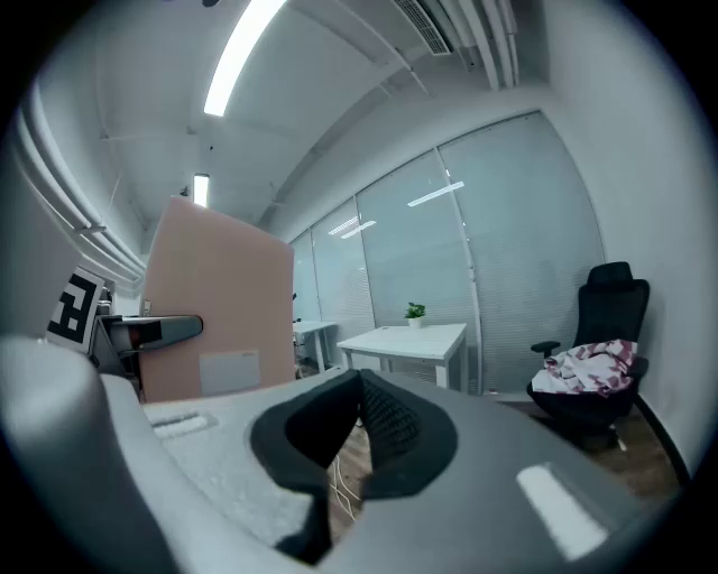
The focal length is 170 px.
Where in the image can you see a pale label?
(230, 371)

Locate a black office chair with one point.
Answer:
[613,304]

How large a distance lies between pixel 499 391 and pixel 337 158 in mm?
3447

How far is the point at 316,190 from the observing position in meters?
2.580

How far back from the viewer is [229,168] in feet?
6.832

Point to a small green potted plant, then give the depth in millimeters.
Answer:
(416, 312), 1313 millimeters

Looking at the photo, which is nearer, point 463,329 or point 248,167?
point 463,329

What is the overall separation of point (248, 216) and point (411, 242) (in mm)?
4103

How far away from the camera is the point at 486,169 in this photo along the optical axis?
1.058 m

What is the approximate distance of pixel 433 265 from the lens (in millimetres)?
1453

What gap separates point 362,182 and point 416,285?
1.439m

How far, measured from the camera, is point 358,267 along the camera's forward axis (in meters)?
2.064

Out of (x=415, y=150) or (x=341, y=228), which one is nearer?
(x=415, y=150)

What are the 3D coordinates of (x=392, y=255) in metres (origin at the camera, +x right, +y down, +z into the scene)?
(0.331, -0.330, 1.740)

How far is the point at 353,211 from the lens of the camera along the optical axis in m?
2.078

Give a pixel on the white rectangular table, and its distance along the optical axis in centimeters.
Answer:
[410,336], 111.8 centimeters

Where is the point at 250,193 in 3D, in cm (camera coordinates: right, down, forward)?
(-225.1, -191.6, 286.9)

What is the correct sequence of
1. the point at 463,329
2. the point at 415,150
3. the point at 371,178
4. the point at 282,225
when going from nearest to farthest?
the point at 463,329
the point at 415,150
the point at 371,178
the point at 282,225

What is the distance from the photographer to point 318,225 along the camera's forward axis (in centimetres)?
262.7

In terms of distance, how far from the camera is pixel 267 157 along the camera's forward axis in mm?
2130

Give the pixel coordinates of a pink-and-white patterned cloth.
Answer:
(583, 364)

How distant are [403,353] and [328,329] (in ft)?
6.150
